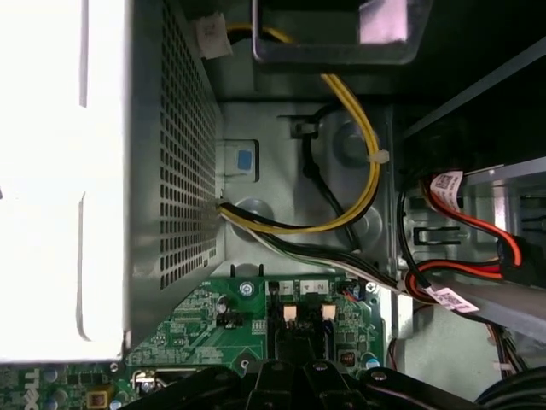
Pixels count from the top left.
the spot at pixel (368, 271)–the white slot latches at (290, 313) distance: 5.1 centimeters
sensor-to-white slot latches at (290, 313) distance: 17.9 centimeters
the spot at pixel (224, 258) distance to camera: 20.3 centimeters
